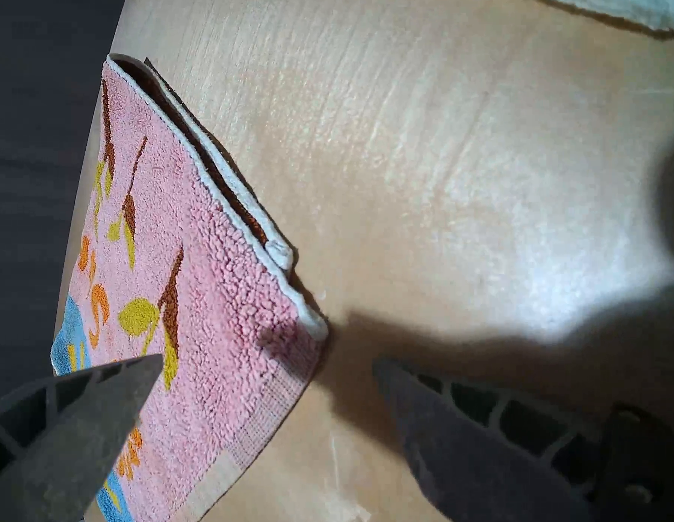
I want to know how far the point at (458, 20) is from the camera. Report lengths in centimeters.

10 cm

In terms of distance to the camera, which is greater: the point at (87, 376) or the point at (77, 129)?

the point at (77, 129)

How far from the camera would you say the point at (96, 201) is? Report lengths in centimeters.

31 cm

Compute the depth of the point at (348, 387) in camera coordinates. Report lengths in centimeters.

12 cm

